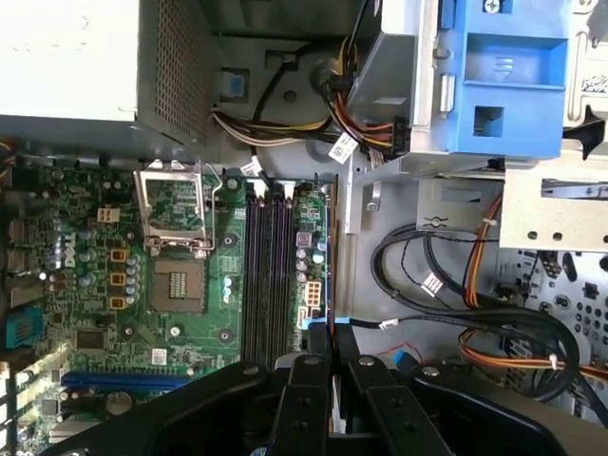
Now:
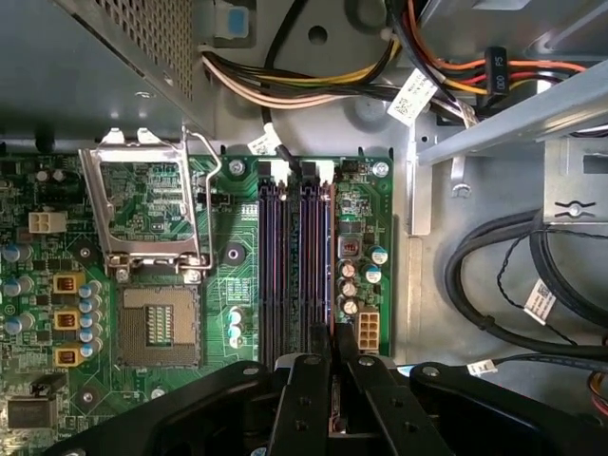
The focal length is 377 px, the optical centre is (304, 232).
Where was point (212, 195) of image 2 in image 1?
[215, 201]
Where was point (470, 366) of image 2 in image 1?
[384, 323]
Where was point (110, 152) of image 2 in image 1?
[153, 173]
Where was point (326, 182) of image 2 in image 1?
[289, 197]
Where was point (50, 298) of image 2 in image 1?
[106, 265]
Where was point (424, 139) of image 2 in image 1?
[357, 169]
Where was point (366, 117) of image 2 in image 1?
[321, 151]
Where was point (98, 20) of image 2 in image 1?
[168, 130]
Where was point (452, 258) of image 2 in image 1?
[376, 249]
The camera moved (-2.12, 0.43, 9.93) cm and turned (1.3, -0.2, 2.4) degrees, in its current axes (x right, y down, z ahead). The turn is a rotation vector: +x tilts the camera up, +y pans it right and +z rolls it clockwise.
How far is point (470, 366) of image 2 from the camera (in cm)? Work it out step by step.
Same point in image 1: (384, 323)
Lens distortion: small
With the camera's turn undone = (384, 323) rotated by (-1.3, 0.2, -2.4) degrees = (390, 329)
Parallax in x = 390 − 470 = -80 px
Pixels from centre = 390 − 304 = 86 px
Depth = (focal length × move right − pixels from centre × move ahead) / parallax = (377 × (-2.12) − 86 × 9.93) / (-80) = (-799.24 − 853.98) / (-80) = -1653.22 / (-80) = 20.7 cm
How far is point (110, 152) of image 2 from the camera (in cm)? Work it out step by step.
Same point in image 1: (153, 173)
Lens distortion: small
With the camera's turn undone = (153, 173) rotated by (-1.3, 0.2, -2.4) degrees = (153, 188)
Parallax in x = 153 − 110 = 43 px
Pixels from centre = 153 − 304 = -151 px
Depth = (focal length × move right − pixels from centre × move ahead) / parallax = (377 × (-2.12) − (-151) × 9.93) / 43 = (-799.24 − (-1499.43)) / 43 = 700.19 / 43 = 16.3 cm
